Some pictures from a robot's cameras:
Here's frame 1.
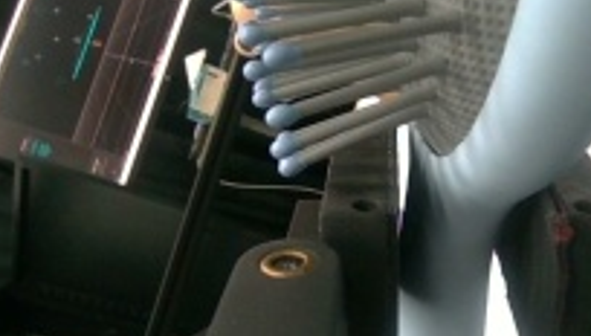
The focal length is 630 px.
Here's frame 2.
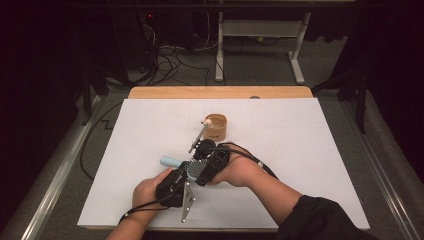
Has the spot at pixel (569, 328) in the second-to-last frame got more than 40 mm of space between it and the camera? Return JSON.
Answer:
{"value": true}
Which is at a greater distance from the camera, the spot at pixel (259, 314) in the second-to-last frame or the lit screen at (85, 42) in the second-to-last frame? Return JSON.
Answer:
{"value": "lit screen at (85, 42) in the second-to-last frame"}
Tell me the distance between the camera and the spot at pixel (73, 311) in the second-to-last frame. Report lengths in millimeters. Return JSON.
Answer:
{"value_mm": 1901}
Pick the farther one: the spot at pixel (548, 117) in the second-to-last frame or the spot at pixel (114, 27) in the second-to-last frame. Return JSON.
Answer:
{"value": "spot at pixel (114, 27) in the second-to-last frame"}
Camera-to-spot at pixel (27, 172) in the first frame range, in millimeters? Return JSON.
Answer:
{"value_mm": 1684}
